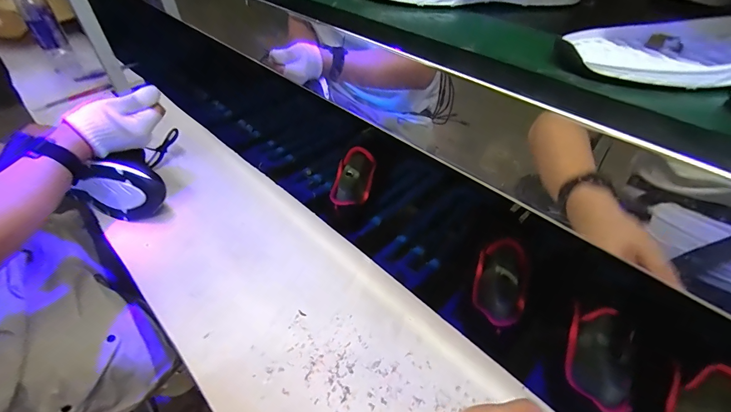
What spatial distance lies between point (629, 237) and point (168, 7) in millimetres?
1130

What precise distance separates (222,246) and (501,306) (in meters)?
0.402

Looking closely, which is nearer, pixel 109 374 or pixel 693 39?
pixel 693 39

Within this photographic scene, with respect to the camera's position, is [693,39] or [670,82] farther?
[693,39]

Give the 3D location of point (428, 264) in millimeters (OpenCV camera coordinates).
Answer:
(108, 100, 614)

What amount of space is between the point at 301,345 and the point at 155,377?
1.259 feet

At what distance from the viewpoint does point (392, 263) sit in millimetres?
604

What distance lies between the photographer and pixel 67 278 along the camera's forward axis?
2.106 feet

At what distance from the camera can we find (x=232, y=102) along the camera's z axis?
42.57 inches

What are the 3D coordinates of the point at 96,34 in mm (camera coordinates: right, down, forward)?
(-666, -425, 893)

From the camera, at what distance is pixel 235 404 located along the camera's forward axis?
0.394 metres

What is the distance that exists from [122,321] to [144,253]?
162 millimetres

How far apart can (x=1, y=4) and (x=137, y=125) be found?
120.1cm

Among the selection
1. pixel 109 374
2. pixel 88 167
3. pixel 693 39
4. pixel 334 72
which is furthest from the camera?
pixel 334 72

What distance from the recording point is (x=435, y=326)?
46.3 centimetres

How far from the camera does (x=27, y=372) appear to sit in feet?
1.790

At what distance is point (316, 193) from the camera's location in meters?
0.749

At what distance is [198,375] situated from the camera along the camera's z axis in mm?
415

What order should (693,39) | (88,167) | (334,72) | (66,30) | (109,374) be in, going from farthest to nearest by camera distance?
(66,30)
(334,72)
(109,374)
(88,167)
(693,39)

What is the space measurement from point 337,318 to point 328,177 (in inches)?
15.34

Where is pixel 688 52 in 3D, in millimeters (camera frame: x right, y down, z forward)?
(286, -135, 319)

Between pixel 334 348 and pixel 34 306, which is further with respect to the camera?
pixel 34 306

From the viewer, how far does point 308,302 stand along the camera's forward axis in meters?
0.486
